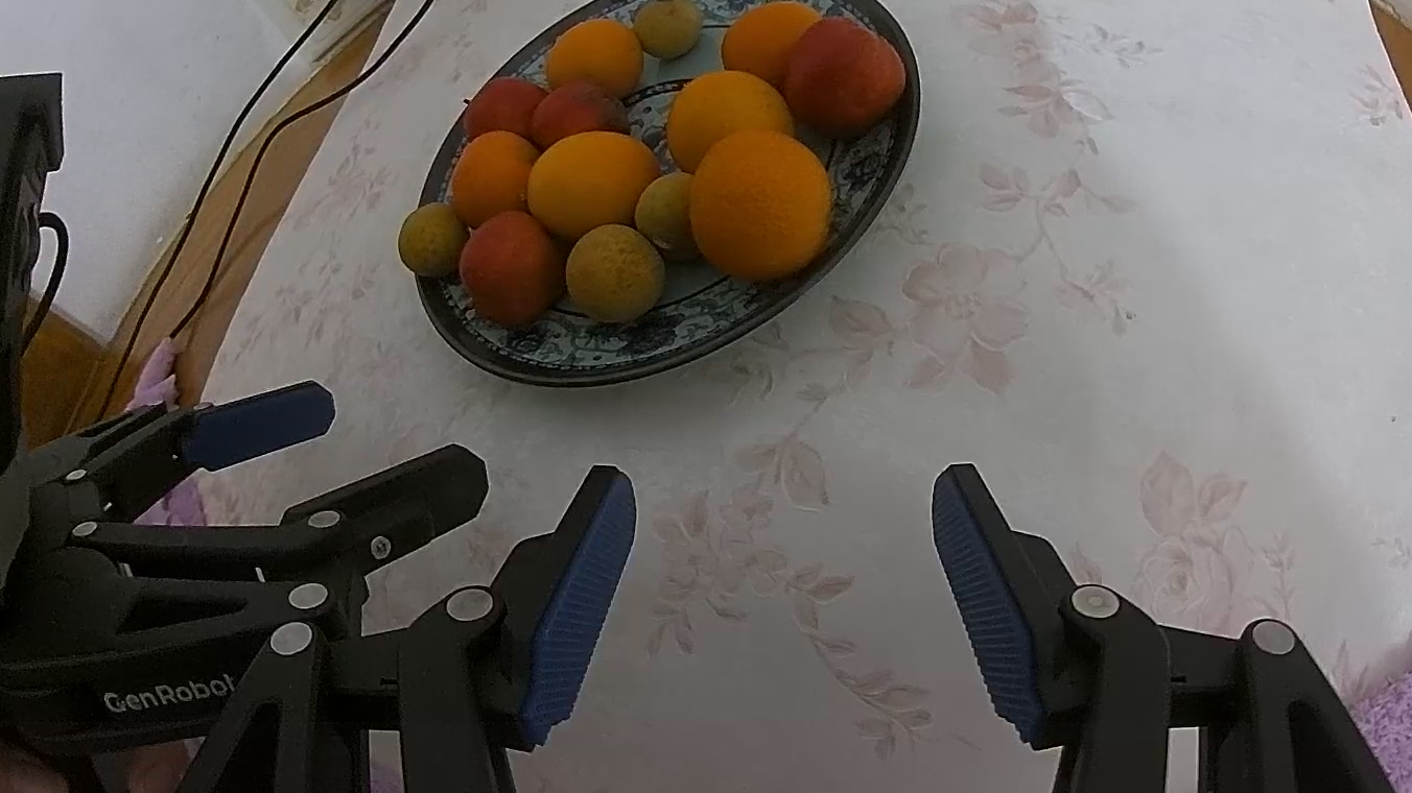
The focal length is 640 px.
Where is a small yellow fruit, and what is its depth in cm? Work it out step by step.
Location: (614, 273)
Opposite edges: (614, 224), (614, 322)
Apparent size = 322 − 224 = 98 px
Actual size ≈ 2.5 cm
Depth = focal length × actual size ÷ apparent size = 640 × 2.5 ÷ 98 = 16.3 cm
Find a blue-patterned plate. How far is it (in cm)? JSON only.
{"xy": [707, 311], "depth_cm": 16.5}
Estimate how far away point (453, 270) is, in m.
0.192
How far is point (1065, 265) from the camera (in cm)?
15.6
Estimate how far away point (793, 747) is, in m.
0.119
